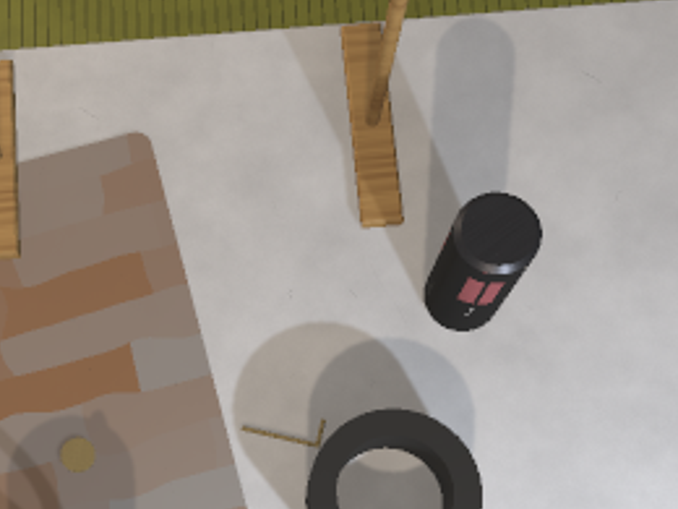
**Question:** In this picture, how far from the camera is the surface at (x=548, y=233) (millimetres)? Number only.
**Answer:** 889

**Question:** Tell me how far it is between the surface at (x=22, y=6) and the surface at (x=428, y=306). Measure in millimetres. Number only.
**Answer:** 1176

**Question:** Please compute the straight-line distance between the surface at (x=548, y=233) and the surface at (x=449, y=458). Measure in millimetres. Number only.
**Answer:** 198

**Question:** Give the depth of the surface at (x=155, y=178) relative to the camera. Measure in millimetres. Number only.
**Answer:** 882

